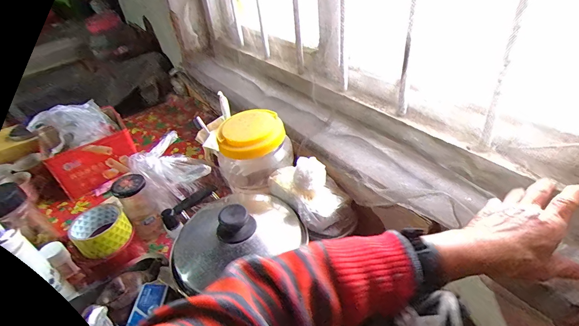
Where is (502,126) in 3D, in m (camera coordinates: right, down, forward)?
(0.282, -0.049, 0.423)

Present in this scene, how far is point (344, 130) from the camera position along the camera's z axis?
0.593 meters

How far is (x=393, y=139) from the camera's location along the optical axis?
538 mm

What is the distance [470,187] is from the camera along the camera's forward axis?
437 millimetres

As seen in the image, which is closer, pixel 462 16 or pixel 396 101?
pixel 462 16

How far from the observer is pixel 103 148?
2.661 ft

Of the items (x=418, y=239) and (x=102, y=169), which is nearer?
(x=418, y=239)

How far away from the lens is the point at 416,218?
42.8 cm

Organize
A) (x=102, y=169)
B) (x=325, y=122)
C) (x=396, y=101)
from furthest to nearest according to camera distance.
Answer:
1. (x=102, y=169)
2. (x=325, y=122)
3. (x=396, y=101)

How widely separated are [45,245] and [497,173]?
785mm

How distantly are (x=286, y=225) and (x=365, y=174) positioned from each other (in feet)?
0.519

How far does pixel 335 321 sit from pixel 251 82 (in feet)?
2.229

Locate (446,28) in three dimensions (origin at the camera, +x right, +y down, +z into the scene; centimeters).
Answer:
(23.1, -19.7, 46.9)

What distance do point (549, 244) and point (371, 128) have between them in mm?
318

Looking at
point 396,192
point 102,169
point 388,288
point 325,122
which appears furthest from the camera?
point 102,169

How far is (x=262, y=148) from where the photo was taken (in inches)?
21.43

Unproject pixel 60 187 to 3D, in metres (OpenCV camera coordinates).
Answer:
(-0.598, 0.065, 0.834)

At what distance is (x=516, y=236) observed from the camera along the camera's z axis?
0.295 meters

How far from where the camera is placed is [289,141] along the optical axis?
0.609 m

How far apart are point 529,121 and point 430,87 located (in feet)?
0.509

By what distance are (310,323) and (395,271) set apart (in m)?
0.087

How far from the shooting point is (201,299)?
25.1 centimetres

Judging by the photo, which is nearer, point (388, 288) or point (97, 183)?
point (388, 288)
